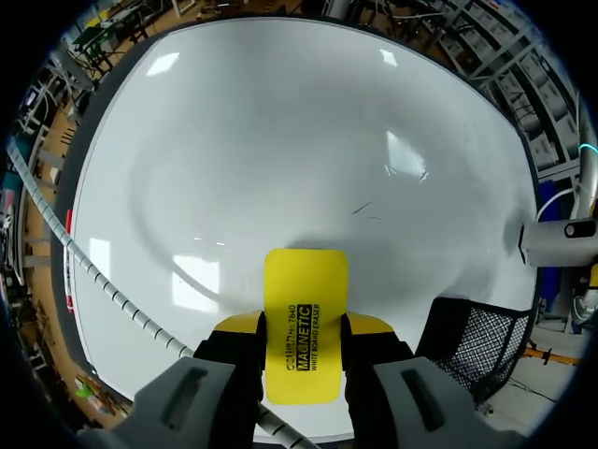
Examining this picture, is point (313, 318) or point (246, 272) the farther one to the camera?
point (246, 272)

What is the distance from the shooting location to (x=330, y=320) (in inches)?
3.81

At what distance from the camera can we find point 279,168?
0.15 meters

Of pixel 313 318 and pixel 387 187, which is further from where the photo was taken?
pixel 387 187

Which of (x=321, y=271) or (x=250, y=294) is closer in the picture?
(x=321, y=271)

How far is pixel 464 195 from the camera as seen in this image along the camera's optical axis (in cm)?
17.3

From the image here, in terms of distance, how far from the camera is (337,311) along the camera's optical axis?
0.10m

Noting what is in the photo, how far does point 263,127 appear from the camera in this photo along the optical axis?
0.15 m

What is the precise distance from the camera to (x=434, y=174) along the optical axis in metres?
0.17

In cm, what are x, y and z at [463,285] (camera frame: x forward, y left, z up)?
(16.3, -18.2, -6.5)

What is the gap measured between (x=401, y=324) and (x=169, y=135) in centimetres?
28.2

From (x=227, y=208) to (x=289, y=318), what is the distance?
0.306 ft

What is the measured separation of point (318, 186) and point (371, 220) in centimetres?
5.1

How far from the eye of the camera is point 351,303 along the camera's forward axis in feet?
0.48

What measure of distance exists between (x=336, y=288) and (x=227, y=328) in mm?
59

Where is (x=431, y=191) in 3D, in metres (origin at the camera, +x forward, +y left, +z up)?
(0.166, -0.128, 0.038)

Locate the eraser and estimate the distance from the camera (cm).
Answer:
(306, 319), 9.6 cm

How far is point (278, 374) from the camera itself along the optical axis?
89 millimetres
